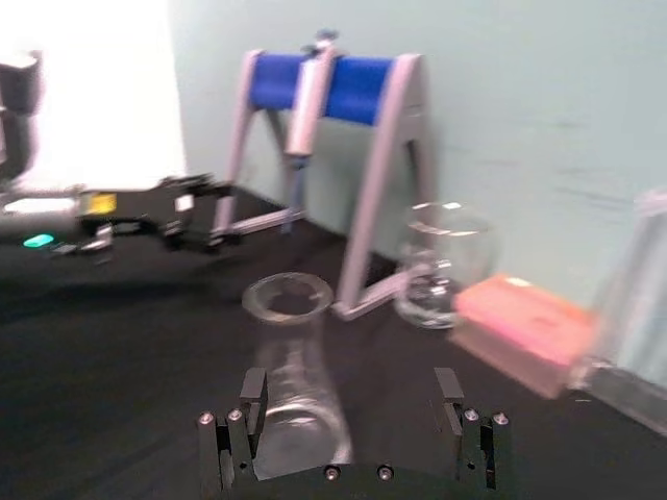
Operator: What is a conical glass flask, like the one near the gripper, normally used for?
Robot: Holding and mixing liquids
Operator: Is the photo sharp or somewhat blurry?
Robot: The photo is somewhat blurry.
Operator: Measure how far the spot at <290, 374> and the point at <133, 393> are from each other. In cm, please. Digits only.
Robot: 19.3
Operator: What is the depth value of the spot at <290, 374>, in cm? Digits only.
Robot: 23.8
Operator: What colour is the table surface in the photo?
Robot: The table surface is black.
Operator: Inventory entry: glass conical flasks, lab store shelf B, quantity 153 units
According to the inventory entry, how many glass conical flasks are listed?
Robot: The entry lists 153 units of glass conical flasks.
